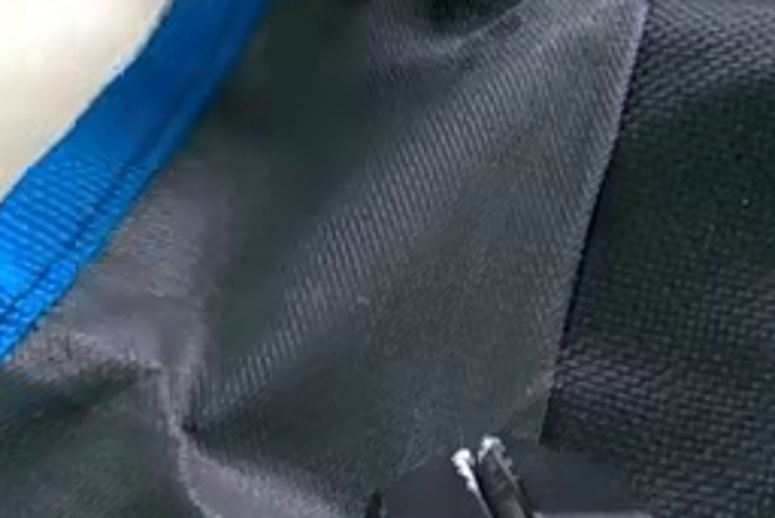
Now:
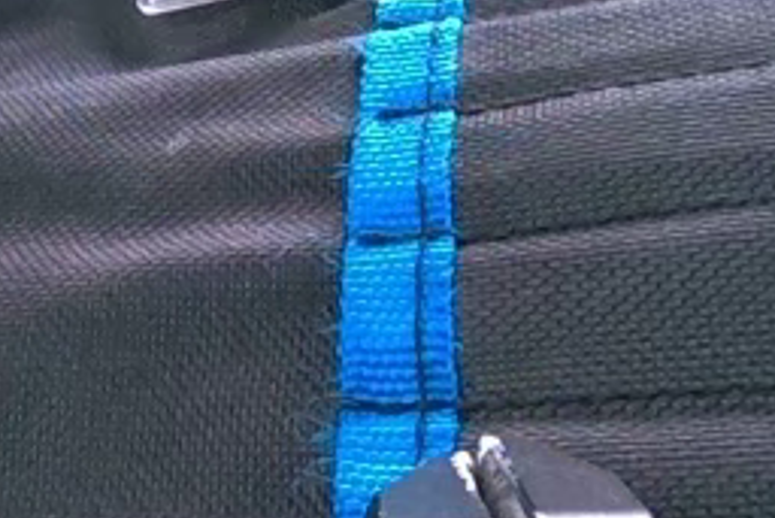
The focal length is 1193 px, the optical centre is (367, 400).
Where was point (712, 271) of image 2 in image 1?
out of view
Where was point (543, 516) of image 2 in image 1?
on the gripper
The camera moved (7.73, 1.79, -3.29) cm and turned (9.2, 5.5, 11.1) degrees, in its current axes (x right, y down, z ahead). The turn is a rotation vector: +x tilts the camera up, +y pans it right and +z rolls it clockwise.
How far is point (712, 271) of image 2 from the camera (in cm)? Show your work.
In image 1: out of view, so can't triangulate
Estimated depth ≈ 11.8 cm
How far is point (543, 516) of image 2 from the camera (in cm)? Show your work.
In image 1: it moves with the camera, so can't triangulate
Estimated depth ≈ 8.6 cm
